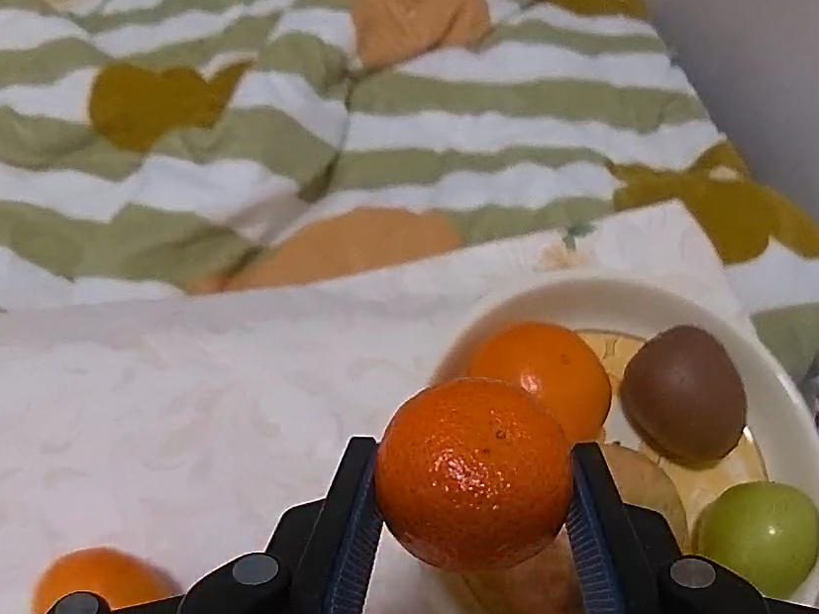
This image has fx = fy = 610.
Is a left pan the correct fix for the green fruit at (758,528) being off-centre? no
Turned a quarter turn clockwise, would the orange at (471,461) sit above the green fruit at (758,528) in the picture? yes
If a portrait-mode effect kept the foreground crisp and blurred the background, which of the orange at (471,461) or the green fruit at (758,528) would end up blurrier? the green fruit
